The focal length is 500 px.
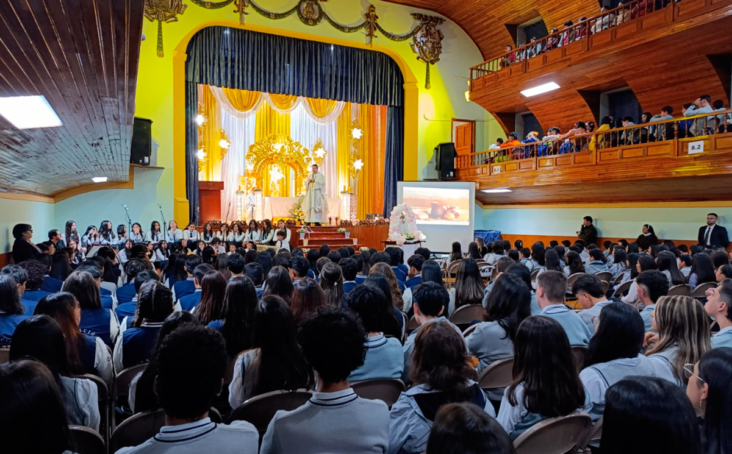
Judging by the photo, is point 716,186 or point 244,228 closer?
point 716,186

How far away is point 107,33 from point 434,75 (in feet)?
49.1

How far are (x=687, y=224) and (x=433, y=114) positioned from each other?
7916mm

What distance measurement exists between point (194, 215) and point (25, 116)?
33.9ft

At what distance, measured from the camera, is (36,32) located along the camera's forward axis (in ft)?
6.30

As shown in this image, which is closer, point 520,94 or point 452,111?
point 520,94

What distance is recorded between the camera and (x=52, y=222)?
11.8m

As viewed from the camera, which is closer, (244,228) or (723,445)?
(723,445)

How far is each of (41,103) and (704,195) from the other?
11.9 metres

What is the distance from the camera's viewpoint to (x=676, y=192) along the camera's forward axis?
10906mm

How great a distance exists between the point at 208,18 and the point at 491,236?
998cm

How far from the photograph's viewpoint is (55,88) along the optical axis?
2852mm

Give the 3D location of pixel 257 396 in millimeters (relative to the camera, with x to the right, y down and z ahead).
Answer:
(-415, 647, 1920)

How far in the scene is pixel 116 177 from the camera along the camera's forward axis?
402 inches

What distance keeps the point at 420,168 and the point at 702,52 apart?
8142mm

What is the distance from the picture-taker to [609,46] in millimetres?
10305

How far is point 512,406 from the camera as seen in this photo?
1871 millimetres

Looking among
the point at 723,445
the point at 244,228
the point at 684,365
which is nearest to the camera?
the point at 723,445

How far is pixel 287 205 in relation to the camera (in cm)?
1484

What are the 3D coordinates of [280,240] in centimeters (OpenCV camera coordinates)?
(-194, 30, 1138)

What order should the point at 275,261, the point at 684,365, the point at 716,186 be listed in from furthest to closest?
the point at 716,186
the point at 275,261
the point at 684,365

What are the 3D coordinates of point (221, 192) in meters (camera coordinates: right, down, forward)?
(-4.43, -1.07, 15.45)

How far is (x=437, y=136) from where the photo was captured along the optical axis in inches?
640
